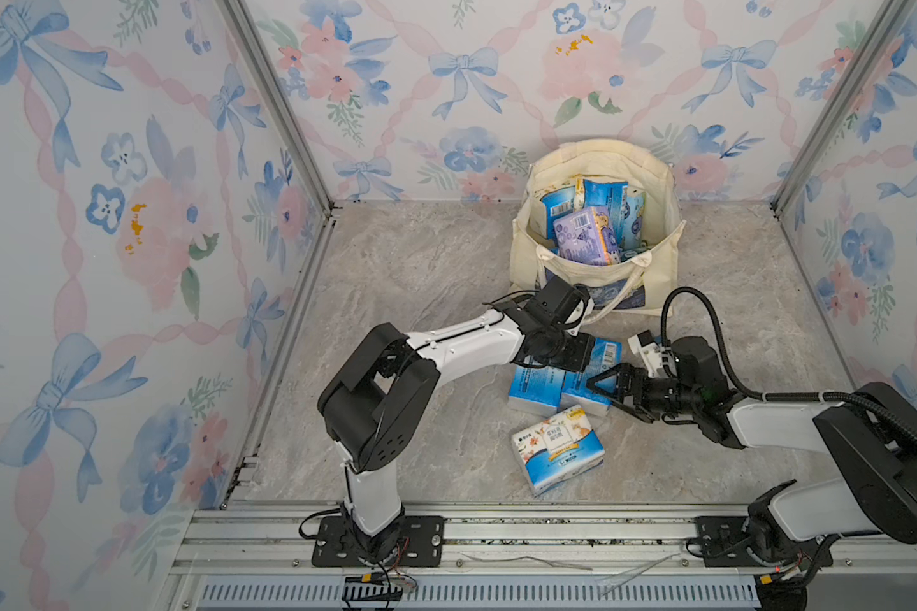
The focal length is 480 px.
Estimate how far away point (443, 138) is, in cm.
112.4
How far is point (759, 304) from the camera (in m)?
1.049
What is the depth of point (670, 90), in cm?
103.1
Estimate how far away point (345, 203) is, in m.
1.248
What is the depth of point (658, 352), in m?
0.856
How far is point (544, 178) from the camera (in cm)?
94.5
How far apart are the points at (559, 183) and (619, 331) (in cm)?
33.4
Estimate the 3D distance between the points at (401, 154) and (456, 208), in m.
0.190
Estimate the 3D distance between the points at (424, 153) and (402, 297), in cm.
35.4
